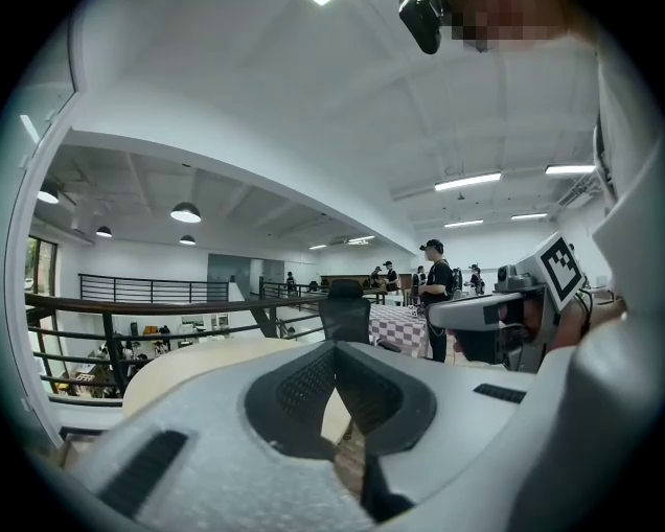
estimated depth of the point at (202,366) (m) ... 0.58
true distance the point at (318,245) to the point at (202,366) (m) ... 6.43
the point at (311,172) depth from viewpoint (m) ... 1.84
